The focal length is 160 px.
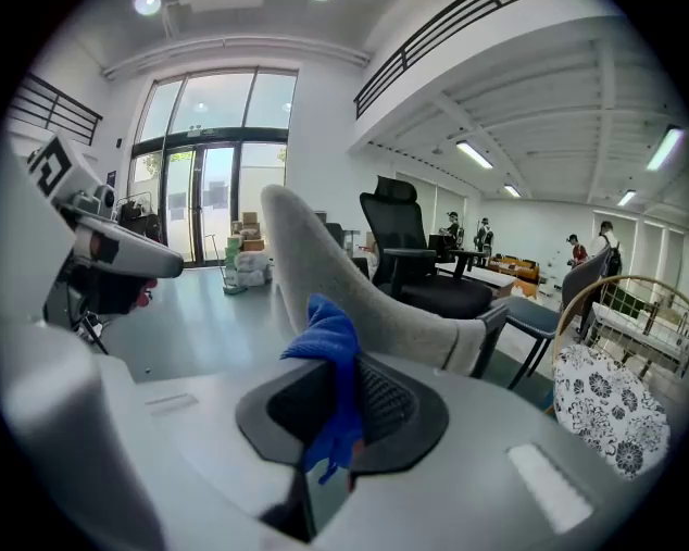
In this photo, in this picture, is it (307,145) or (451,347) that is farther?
(307,145)

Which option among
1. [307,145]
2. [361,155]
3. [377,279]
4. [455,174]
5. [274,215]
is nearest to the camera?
[274,215]

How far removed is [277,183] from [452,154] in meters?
3.685

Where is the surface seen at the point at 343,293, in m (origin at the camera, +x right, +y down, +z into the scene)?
(-0.001, 0.019, 0.166)

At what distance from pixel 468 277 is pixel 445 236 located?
10.191ft

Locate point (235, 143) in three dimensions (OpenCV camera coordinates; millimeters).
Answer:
(-2099, -2487, 2269)

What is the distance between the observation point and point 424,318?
0.161 meters

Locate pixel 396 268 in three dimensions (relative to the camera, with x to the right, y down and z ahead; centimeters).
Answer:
(21.5, -2.7, 66.3)

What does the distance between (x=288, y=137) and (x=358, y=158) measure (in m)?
1.396

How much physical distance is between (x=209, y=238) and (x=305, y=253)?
11.900ft

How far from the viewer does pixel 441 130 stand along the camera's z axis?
1.920 metres

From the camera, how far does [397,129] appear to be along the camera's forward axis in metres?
2.182

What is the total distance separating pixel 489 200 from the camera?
13.455ft

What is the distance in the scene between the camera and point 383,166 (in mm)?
3108

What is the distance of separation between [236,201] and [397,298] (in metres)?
3.326

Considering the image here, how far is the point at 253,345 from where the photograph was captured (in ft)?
3.267

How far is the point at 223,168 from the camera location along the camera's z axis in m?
2.360

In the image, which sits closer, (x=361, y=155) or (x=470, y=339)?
(x=470, y=339)

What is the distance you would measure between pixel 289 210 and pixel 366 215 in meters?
0.837

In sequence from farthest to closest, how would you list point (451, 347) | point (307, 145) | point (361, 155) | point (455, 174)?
point (455, 174), point (361, 155), point (307, 145), point (451, 347)

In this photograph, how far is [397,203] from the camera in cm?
103.3

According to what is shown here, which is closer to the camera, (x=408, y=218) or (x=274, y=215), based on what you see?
(x=274, y=215)

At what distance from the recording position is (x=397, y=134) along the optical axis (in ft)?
7.630
